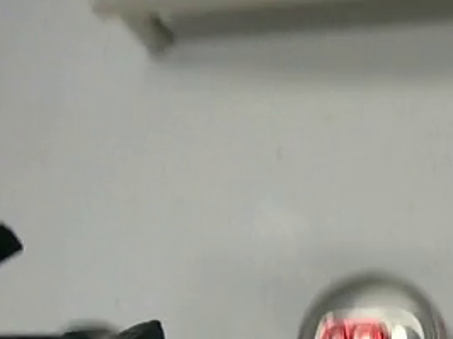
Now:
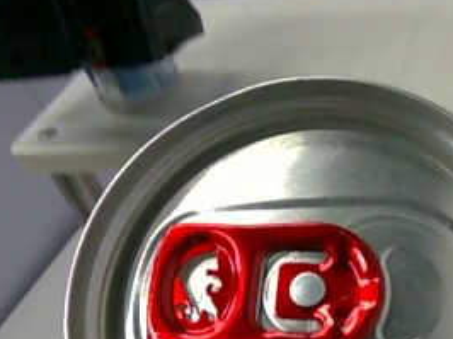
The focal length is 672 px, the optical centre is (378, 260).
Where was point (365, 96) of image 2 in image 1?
moved
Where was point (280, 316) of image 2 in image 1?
moved
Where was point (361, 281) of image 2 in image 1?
moved
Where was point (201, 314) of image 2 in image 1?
moved
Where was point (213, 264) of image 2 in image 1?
moved
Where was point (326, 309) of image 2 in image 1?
moved
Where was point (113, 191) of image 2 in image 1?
moved
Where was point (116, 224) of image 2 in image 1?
moved
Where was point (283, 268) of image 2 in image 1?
moved
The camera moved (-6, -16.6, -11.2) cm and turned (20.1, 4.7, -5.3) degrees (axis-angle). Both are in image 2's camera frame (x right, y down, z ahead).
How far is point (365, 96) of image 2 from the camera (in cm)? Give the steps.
Same point in image 1: it moved, so can't triangulate
Depth ≈ 8.3 cm
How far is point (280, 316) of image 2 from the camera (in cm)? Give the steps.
Same point in image 1: it moved, so can't triangulate
Depth ≈ 7.5 cm
